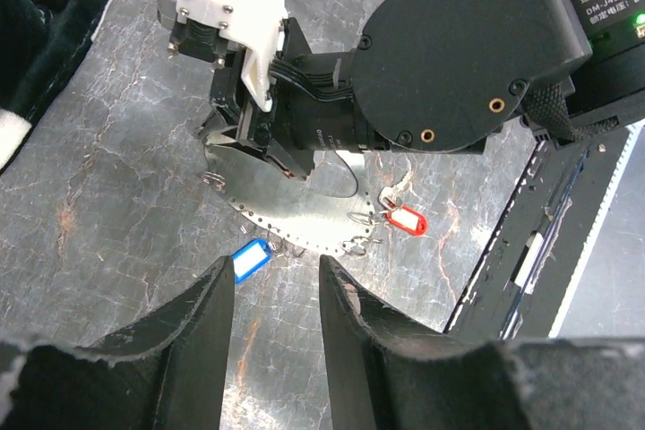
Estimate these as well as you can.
Q1. If the photo were rotated 180 degrees, which side of the black mounting rail at pixel column 521, row 255 would the blue key at pixel column 251, row 260 be on, left or right?
A1. right

Q2. Suppose the picture is reflected across a vertical line. Would the black mounting rail at pixel column 521, row 255 then sit to the right or left of the red key at pixel column 407, row 220?
A2. left

Q3. To bring the blue key at pixel column 251, row 260 toward the red key at pixel column 407, row 220, should the gripper drag it rightward in the image?
A3. yes

